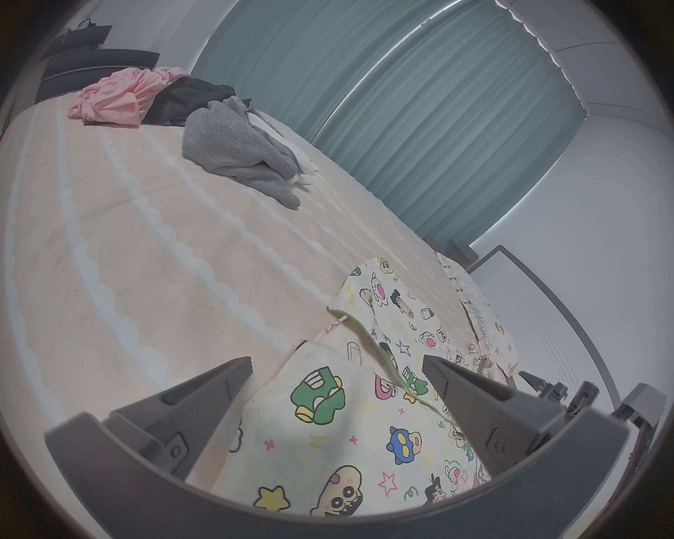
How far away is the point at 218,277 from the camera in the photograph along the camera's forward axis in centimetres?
14.0

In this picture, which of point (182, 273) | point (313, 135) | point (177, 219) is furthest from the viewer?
point (313, 135)

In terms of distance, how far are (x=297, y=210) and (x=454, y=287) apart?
875 millimetres

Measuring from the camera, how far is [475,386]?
0.05 meters

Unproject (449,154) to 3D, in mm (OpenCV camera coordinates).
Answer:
(883, -896, 1118)

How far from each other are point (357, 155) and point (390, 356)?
1.46 m

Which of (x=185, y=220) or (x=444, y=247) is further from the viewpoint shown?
(x=444, y=247)

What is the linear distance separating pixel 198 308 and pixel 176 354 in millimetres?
37

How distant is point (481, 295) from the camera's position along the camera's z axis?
2.968ft

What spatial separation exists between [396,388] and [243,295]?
0.19 m

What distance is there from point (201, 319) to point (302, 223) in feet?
0.72

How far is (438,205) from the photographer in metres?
1.36

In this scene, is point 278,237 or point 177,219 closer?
point 177,219

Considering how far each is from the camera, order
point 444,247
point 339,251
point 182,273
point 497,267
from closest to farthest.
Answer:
point 182,273 → point 339,251 → point 497,267 → point 444,247

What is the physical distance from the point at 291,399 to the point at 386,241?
0.52m

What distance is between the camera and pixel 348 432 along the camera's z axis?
11.7 centimetres

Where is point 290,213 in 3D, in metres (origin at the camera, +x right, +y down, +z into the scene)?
(-0.075, -0.094, 0.292)

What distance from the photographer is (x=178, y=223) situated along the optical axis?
0.14m

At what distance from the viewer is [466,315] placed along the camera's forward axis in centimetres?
66.8

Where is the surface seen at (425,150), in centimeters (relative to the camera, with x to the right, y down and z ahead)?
(69.0, -91.0, 114.7)

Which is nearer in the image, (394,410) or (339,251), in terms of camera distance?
(394,410)

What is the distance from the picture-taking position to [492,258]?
1.12 meters

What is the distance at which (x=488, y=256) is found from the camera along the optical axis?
3.843ft
